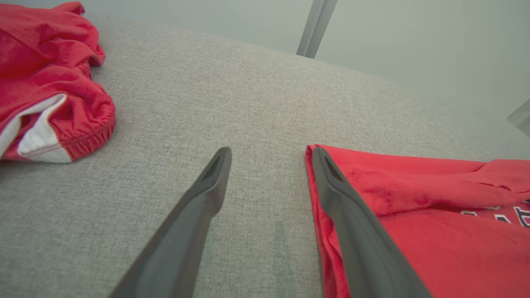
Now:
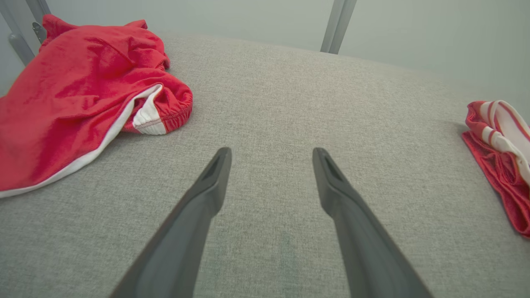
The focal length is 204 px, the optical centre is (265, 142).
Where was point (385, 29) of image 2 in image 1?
[363, 35]
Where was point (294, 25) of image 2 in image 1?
[271, 22]
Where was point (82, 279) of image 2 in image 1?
out of view
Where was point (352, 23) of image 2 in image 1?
[331, 25]
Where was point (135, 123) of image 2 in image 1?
[20, 150]
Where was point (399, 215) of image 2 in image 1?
hidden
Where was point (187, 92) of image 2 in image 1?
[107, 103]
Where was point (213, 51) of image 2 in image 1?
[167, 45]
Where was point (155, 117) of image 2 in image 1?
[52, 141]
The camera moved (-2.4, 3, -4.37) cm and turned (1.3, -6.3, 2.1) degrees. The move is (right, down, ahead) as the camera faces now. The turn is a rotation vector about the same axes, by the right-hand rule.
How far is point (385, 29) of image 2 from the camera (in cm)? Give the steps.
In image 1: (363, 35)
Lens distortion: small
Without the rotation = (363, 35) rotated by (-1.3, 6.3, -2.1) degrees = (387, 30)
Shift in x = 387 − 385 = 2 px, too small to triangulate
Depth by eye ≈ 66.9 cm
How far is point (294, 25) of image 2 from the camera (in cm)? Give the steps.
In image 1: (271, 22)
Lens distortion: small
Without the rotation = (271, 22) rotated by (-1.3, 6.3, -2.1) degrees = (289, 27)
Shift in x = 289 − 294 = -5 px, too small to triangulate
Depth by eye ≈ 66.9 cm
